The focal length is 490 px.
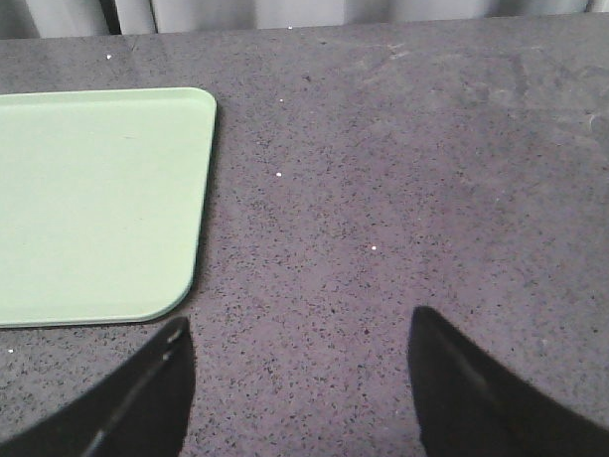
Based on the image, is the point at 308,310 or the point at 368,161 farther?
the point at 368,161

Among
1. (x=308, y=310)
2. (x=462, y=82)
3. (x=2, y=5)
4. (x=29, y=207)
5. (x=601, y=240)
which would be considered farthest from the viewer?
(x=2, y=5)

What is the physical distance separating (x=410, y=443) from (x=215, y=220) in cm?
21.5

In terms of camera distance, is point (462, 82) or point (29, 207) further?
point (462, 82)

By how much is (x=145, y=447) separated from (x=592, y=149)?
1.522ft

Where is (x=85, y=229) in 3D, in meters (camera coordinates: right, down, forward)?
(-0.173, 0.001, 0.387)

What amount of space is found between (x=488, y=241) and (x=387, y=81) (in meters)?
0.220

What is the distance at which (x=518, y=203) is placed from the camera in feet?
1.305

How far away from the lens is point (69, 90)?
515 mm

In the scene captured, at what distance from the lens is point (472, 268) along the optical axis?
14.09 inches

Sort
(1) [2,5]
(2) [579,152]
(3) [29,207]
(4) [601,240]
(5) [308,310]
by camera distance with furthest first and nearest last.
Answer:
(1) [2,5] > (2) [579,152] > (3) [29,207] > (4) [601,240] > (5) [308,310]

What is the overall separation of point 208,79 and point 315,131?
0.479 feet

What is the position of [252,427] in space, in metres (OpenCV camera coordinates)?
(-0.030, 0.116, 0.290)

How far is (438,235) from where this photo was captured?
378 millimetres

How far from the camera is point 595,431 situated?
0.068m

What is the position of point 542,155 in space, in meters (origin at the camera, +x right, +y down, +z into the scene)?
(0.209, -0.064, 0.433)

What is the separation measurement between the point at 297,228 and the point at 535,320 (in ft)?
0.586

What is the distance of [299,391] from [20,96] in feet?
1.347

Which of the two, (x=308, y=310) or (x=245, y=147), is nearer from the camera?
(x=308, y=310)

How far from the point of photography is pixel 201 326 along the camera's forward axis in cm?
33.3

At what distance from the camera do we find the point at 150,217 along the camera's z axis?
395mm

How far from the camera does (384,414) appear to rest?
0.294 m

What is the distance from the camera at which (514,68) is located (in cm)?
52.1
